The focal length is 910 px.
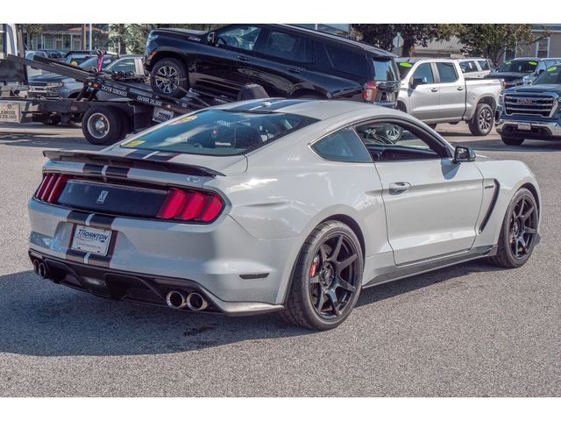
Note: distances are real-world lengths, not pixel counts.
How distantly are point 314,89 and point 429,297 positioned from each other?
394 inches

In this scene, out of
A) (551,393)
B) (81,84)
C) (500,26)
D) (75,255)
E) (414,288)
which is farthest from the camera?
(500,26)

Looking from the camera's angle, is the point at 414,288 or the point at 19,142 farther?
the point at 19,142

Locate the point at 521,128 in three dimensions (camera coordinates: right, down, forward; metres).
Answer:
(5.34, -1.82, 20.17)

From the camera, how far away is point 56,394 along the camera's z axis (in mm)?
4465

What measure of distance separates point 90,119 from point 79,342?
13.7m

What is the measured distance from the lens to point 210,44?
17.0 metres

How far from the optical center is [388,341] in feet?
18.2

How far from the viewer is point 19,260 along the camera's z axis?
7664 millimetres

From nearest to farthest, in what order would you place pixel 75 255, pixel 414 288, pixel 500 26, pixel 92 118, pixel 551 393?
1. pixel 551 393
2. pixel 75 255
3. pixel 414 288
4. pixel 92 118
5. pixel 500 26

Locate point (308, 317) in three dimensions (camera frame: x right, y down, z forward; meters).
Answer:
(0.17, 0.66, 5.59)

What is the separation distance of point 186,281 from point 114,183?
798 millimetres

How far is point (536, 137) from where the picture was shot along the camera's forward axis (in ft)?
66.1

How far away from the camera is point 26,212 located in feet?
33.2

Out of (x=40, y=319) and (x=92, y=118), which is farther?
(x=92, y=118)

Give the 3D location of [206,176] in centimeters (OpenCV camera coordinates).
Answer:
(-42, -19, 521)

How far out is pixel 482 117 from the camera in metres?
23.5

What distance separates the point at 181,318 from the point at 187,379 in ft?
4.12

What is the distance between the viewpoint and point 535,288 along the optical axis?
702 cm

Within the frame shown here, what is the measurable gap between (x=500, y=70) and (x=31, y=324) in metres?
34.0

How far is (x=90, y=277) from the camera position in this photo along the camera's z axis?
5.45 metres

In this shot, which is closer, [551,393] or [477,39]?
[551,393]

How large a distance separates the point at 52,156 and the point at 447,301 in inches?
117
